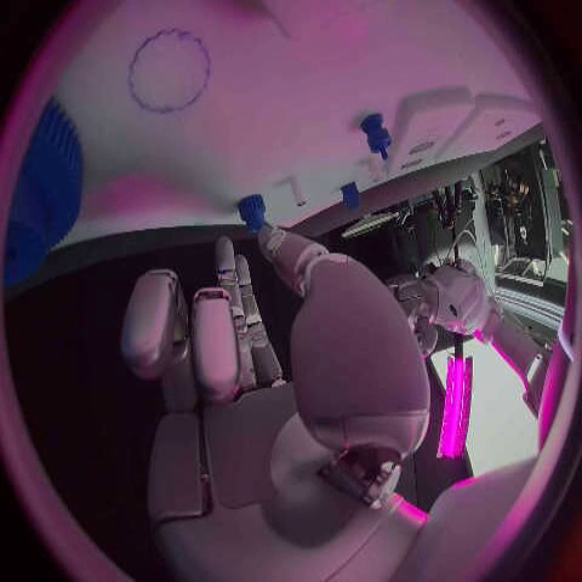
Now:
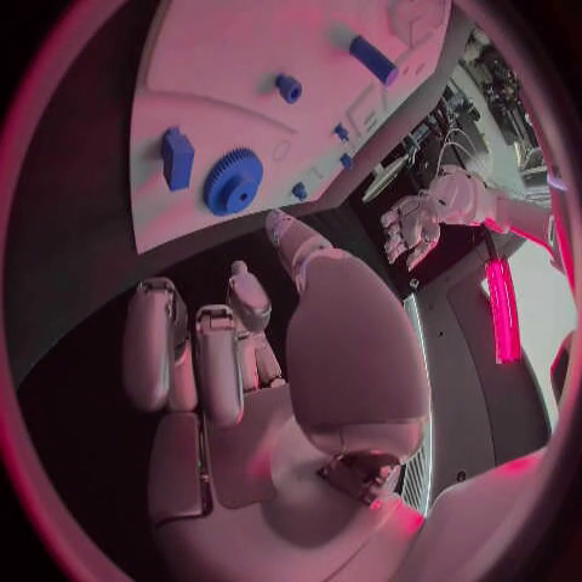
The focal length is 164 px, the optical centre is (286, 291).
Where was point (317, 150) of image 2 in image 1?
[311, 147]
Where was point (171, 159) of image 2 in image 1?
moved
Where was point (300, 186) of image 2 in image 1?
[257, 203]
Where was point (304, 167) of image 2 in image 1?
[275, 171]
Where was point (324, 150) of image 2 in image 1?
[325, 157]
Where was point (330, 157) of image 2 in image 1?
[330, 175]
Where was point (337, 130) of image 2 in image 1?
[369, 128]
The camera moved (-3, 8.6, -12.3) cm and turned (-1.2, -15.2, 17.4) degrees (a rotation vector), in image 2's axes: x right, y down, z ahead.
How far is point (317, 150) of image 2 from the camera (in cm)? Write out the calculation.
In image 1: (311, 147)
Lens distortion: too large to triangulate
Depth ≈ 20.9 cm
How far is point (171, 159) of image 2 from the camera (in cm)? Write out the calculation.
In image 1: it moved, so can't triangulate
Depth ≈ 6.5 cm
